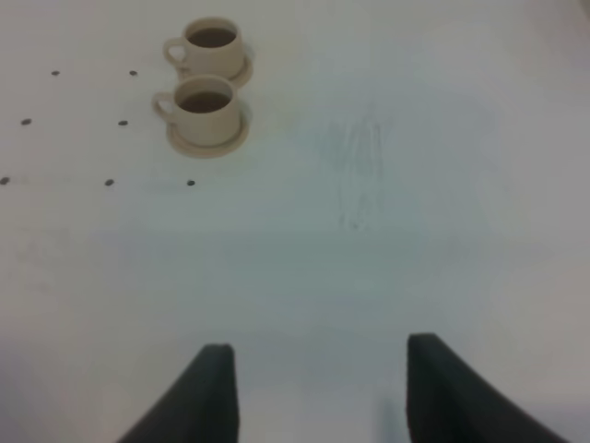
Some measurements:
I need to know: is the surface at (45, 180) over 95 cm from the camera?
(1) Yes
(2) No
(2)
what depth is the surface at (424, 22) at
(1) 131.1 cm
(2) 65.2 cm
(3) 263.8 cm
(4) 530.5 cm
(2)
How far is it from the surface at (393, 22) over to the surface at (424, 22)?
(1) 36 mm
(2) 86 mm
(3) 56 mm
(1)
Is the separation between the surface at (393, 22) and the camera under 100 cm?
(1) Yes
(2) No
(1)
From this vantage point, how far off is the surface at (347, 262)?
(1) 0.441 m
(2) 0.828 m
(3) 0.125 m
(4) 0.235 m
(1)
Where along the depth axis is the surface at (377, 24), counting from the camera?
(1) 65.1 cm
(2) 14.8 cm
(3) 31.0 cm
(1)
